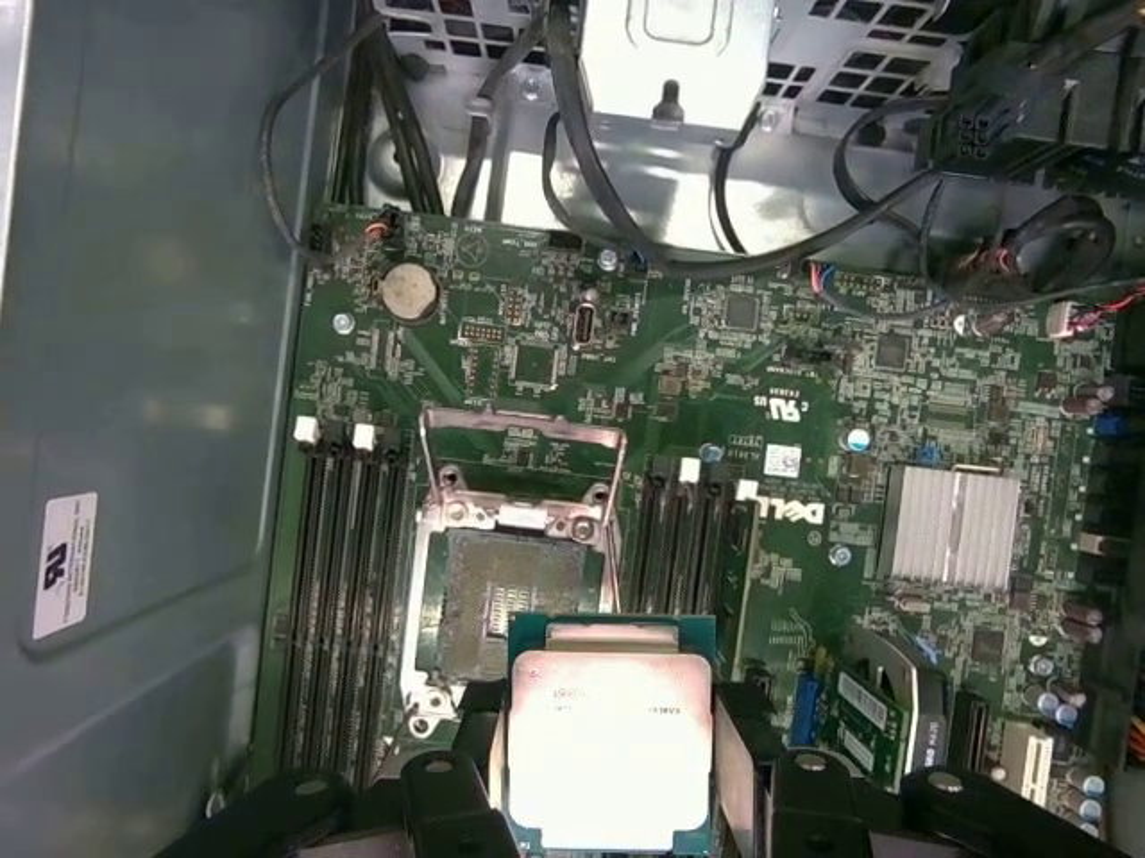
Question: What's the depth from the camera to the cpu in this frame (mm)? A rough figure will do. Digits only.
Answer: 145

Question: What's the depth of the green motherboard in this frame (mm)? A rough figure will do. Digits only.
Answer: 267

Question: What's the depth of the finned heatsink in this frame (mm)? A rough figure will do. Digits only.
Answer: 256

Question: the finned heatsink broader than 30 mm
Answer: yes

